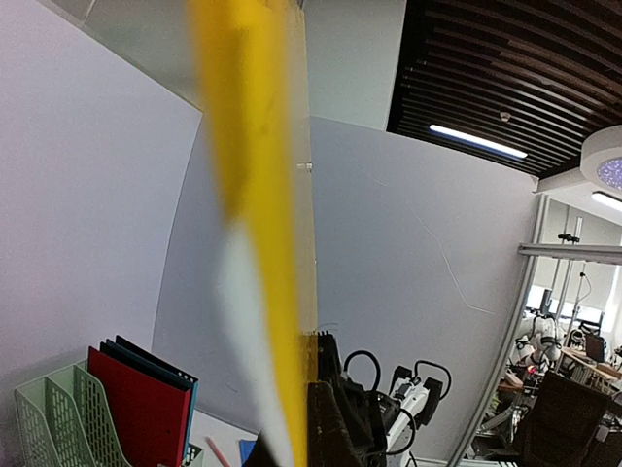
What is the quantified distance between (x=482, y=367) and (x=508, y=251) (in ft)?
1.125

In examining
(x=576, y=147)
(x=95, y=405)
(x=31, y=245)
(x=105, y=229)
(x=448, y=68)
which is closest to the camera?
(x=31, y=245)

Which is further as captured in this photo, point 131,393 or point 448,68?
point 448,68

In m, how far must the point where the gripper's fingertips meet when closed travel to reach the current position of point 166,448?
0.648

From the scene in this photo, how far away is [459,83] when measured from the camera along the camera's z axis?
2227 millimetres

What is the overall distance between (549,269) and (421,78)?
3.284 meters

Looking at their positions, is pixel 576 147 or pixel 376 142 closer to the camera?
pixel 376 142

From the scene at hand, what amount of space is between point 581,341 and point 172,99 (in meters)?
3.826

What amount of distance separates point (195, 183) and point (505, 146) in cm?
316.3

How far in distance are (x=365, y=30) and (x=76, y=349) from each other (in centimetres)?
207.0

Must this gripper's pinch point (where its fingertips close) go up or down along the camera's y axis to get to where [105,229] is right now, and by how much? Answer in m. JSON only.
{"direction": "up", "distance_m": 0.050}

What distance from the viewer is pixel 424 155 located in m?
0.859

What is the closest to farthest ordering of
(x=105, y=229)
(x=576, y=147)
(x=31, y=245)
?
(x=31, y=245)
(x=105, y=229)
(x=576, y=147)

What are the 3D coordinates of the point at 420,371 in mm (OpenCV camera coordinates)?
(337, 405, 839)

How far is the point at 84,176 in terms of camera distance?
0.579 metres

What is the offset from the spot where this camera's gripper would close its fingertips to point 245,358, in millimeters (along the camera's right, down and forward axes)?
(-167, 337, 836)

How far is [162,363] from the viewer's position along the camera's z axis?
607 mm

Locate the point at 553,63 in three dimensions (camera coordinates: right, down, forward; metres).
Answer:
(1.686, -1.097, 1.582)

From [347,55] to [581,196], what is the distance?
3.311 meters

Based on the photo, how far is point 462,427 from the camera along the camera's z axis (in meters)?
0.807

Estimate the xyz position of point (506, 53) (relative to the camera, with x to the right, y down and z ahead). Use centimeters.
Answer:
(134.8, -114.0, 168.2)

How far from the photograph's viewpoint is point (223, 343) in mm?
943

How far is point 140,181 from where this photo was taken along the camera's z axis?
77.4 centimetres

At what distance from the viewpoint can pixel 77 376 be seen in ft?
1.726

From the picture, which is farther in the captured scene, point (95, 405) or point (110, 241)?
point (110, 241)

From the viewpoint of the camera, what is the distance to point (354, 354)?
873 mm

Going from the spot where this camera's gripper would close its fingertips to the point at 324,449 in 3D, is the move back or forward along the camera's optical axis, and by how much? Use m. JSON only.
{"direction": "back", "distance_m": 0.033}
